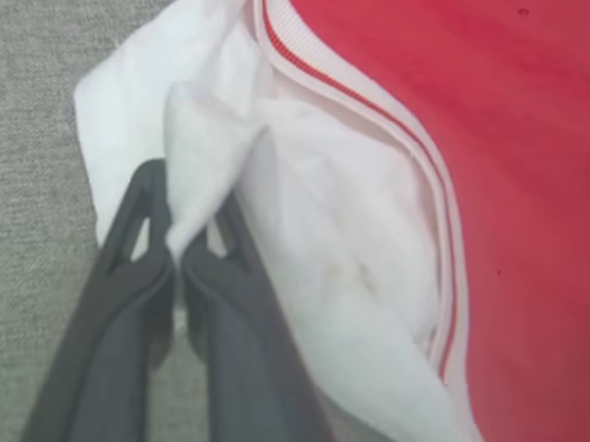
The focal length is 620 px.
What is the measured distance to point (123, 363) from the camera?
67mm

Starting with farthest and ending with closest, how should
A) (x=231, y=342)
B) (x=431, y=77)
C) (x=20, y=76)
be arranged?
(x=431, y=77), (x=20, y=76), (x=231, y=342)

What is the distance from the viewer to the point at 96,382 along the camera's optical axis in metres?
0.064

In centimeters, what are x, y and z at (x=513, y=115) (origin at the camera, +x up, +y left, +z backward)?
(3.1, -6.3, -18.7)

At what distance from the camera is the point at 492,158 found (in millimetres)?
181

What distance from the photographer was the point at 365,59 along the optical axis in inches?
6.95

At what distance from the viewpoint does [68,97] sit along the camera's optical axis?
146 mm

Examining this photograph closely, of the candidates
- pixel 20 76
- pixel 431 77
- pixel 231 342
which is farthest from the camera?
pixel 431 77

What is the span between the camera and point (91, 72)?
146mm

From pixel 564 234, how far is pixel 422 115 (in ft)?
0.162

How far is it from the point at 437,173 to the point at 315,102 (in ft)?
0.124

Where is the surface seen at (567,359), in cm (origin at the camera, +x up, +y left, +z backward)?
(-3.4, -6.7, -17.0)

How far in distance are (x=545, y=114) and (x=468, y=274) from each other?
0.192ft

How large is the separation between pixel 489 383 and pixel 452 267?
2.9cm

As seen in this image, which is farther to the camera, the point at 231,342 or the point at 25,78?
the point at 25,78

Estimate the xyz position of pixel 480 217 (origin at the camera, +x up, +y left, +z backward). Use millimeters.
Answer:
(1, -49, -174)

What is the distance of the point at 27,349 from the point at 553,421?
126 millimetres

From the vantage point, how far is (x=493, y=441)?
0.158 meters

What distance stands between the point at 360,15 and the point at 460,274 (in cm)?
7.7

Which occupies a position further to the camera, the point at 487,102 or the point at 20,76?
the point at 487,102

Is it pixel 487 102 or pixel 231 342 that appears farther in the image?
pixel 487 102

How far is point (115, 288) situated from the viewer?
0.246 feet

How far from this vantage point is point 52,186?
141 mm
